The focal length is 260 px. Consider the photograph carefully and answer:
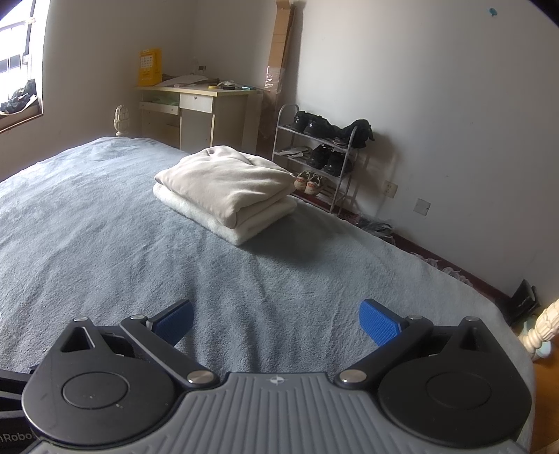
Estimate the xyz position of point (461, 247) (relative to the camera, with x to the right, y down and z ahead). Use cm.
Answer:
(111.5, 4.7, 128.9)

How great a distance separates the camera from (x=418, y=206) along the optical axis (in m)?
1.339

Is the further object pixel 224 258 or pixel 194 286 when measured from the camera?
pixel 224 258

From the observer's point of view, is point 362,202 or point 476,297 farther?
point 362,202

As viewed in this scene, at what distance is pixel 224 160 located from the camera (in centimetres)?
57.7

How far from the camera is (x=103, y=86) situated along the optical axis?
1.216 m

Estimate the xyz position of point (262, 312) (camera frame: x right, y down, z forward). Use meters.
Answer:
(-0.022, 0.110, 0.383)

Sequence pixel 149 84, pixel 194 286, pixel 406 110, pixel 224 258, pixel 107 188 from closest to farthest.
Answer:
pixel 194 286 → pixel 224 258 → pixel 107 188 → pixel 406 110 → pixel 149 84

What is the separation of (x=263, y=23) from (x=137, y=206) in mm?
1495

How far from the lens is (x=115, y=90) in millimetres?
1302

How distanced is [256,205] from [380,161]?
1104mm

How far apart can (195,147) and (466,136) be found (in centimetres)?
157.2

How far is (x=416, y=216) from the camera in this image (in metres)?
1.368

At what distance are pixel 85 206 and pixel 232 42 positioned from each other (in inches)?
60.70

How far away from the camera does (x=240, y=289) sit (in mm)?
414

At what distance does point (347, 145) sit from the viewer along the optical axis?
4.056 feet

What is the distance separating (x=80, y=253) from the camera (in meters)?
0.404

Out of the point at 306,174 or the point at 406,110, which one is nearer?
the point at 406,110

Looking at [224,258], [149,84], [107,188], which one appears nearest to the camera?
[224,258]

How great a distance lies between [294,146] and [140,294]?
1388 millimetres

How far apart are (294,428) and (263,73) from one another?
1.747m

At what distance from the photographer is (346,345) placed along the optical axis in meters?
0.355

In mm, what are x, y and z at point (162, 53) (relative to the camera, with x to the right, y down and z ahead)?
(-828, -1356, 1403)
